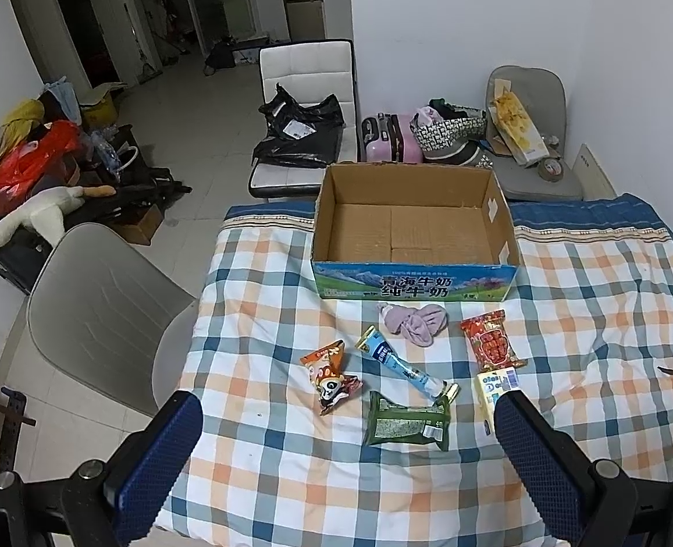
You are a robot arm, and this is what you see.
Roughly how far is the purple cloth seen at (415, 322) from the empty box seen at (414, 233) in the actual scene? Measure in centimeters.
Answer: 21.3
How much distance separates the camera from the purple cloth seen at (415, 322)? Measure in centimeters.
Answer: 55.7
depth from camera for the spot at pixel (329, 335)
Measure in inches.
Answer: 22.7
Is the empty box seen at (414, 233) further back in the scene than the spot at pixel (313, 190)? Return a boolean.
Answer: false
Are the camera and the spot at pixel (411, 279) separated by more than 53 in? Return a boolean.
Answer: false
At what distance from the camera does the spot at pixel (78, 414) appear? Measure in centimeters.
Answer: 119.8
